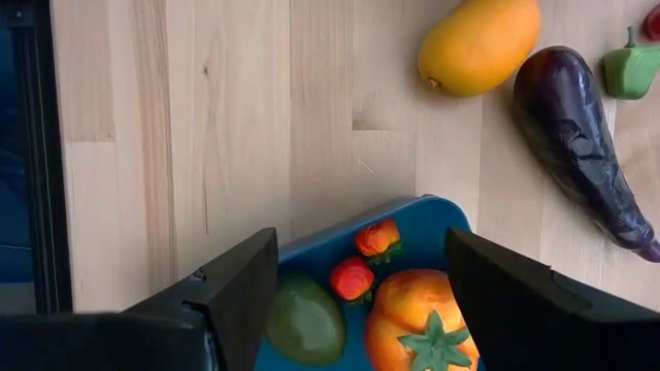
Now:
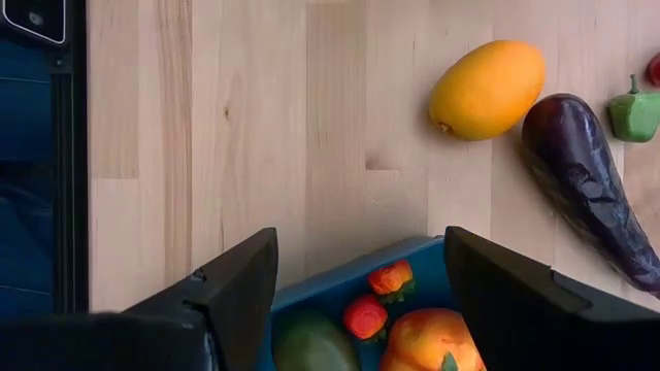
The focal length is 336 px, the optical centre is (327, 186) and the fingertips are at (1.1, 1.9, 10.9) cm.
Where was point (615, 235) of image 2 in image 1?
[602, 193]
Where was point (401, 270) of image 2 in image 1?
[388, 231]
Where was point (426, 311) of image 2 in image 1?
[412, 272]
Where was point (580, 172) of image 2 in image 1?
[571, 129]
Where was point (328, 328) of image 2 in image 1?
[315, 289]
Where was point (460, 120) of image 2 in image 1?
[451, 75]
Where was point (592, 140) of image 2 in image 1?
[585, 95]
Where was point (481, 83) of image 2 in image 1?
[474, 35]
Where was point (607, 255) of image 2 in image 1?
[593, 213]
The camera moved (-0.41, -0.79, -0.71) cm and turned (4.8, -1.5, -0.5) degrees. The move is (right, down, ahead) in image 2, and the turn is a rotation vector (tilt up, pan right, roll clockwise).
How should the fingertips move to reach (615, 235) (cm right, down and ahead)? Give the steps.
Match in image 1: (602, 193)
Lens distortion: small
Without the rotation = (602, 193) rotated by (-4.8, 1.5, 0.5) degrees = (618, 224)
Parallax in y = 224 - 235 = -11 px
Pixels from centre = 224 - 186 = 38 px
Depth = (focal length * move down - pixels from centre * move ahead) / parallax = (336 * (-0.79) - 38 * (-0.71)) / (-11) = (-265.44 - (-26.98)) / (-11) = -238.46 / (-11) = 21.7 cm
Right of the camera: about 18.9 cm
Down from the camera: about 3.2 cm
From the fingertips = (right, down, depth) - fingertips = (18.9, 3.2, 21.7) - (1.1, 1.9, 10.9) = (17.8, 1.3, 10.8) cm
Is that point where the fingertips would close? no
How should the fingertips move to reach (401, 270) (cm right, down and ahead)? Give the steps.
Match in image 1: (388, 231)
Lens distortion: small
Without the rotation = (388, 231) rotated by (-4.8, 1.5, 0.5) degrees = (398, 261)
Parallax in y = 261 - 270 = -9 px, too small to triangulate
Depth by eye: about 22.5 cm
Right of the camera = (x - centre x) * depth / focal length = (401 - 327) * 22.5 / 336 = 5.0 cm
Down from the camera = (y - centre y) * depth / focal length = (270 - 186) * 22.5 / 336 = 5.6 cm
From the fingertips = (right, down, depth) - fingertips = (5.0, 5.6, 22.5) - (1.1, 1.9, 10.9) = (3.9, 3.7, 11.6) cm
Is that point where the fingertips would close? no
